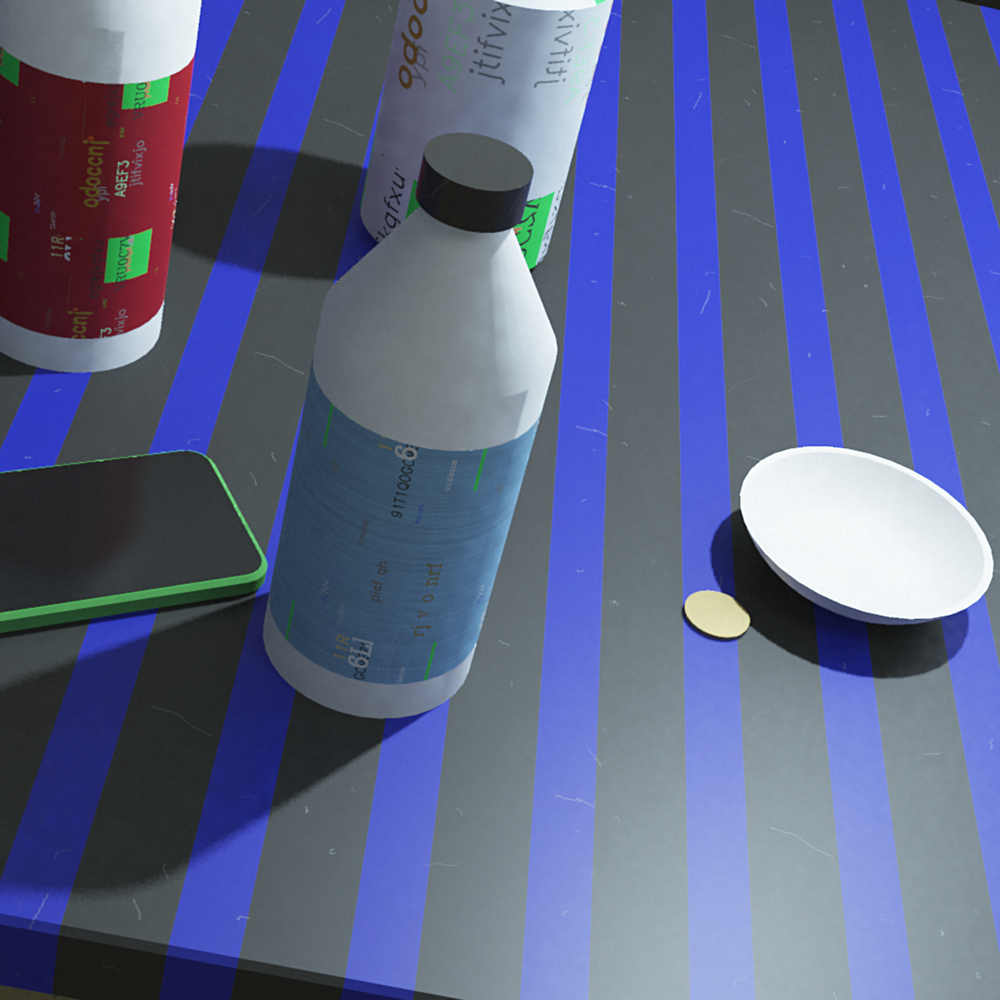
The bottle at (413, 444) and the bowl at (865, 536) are 248mm apart.
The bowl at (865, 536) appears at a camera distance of 723mm.
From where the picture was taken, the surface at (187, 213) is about 805mm away.
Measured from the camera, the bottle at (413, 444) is 536mm away.
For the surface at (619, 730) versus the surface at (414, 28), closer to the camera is the surface at (619, 730).
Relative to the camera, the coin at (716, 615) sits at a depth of 673mm.
